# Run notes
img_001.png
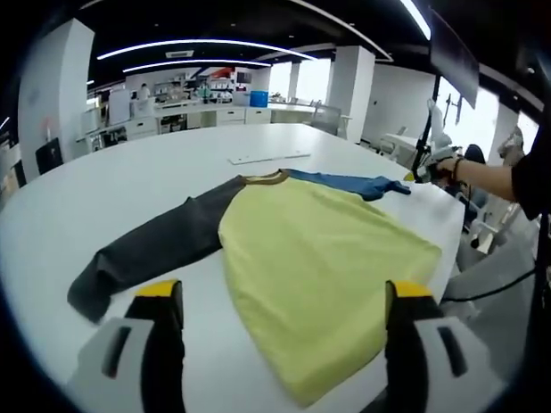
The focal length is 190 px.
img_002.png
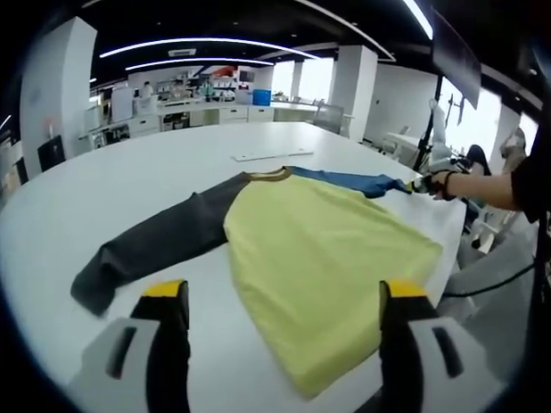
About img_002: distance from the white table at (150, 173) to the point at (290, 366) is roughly 531 mm
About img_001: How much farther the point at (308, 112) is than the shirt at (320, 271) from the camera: 2714 mm.
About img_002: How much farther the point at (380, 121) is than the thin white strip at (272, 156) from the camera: 3725 mm.
